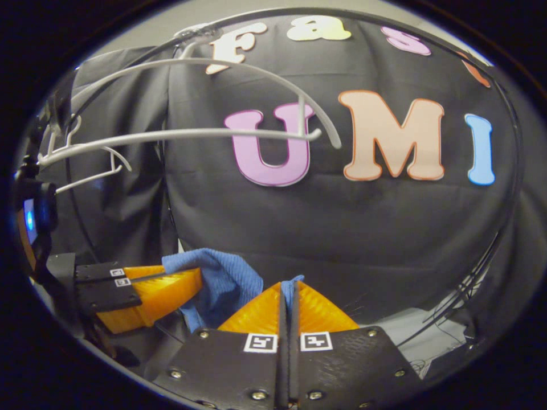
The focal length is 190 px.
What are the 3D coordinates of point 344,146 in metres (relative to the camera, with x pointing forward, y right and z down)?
(0.464, 0.197, -0.191)

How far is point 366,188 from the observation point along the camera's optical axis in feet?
1.59

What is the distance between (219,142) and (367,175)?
50.0 centimetres

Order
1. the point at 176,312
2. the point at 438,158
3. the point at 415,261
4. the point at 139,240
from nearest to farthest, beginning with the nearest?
the point at 438,158
the point at 415,261
the point at 139,240
the point at 176,312

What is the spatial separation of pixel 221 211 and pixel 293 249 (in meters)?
0.31

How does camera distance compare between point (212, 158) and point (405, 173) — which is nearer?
point (405, 173)

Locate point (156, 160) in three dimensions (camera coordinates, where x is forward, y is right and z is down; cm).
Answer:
(64.8, -50.6, -21.9)

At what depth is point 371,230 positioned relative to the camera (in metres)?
0.52

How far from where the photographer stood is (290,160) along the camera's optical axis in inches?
21.58

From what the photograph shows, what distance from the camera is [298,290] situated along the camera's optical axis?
4.56 inches

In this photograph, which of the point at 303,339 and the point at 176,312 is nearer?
the point at 303,339

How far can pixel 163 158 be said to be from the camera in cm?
68.8

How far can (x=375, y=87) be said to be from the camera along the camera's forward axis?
36.4cm

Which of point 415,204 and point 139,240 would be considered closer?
point 415,204

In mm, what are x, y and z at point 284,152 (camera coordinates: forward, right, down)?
(575, 34, -196)

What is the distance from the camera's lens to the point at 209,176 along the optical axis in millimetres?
648

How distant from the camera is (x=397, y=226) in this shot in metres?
0.48

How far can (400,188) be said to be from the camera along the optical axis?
0.45 metres

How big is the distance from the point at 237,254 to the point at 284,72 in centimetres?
79.6

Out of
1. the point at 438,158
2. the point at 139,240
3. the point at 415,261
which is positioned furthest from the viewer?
the point at 139,240

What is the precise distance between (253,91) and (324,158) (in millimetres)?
354

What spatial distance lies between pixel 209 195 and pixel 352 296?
761mm

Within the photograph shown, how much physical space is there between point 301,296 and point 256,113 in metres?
0.59
